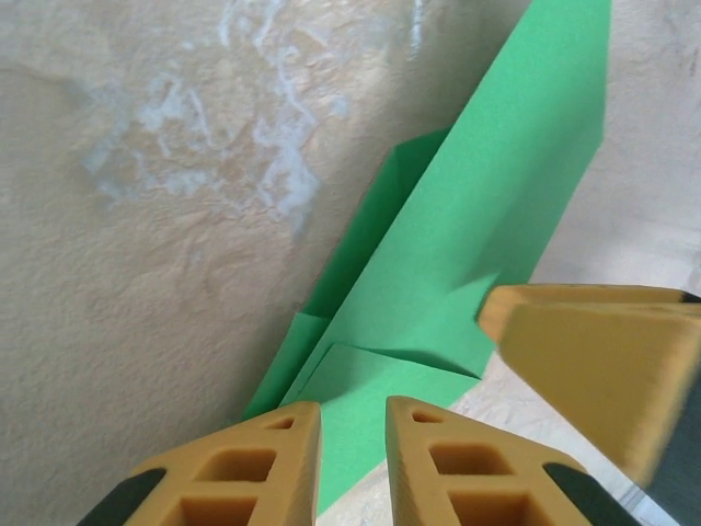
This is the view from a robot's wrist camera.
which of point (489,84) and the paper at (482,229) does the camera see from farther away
The paper at (482,229) is the farther one.
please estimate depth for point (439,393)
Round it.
That's 14 centimeters.
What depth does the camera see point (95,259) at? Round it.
The depth is 7 centimeters.
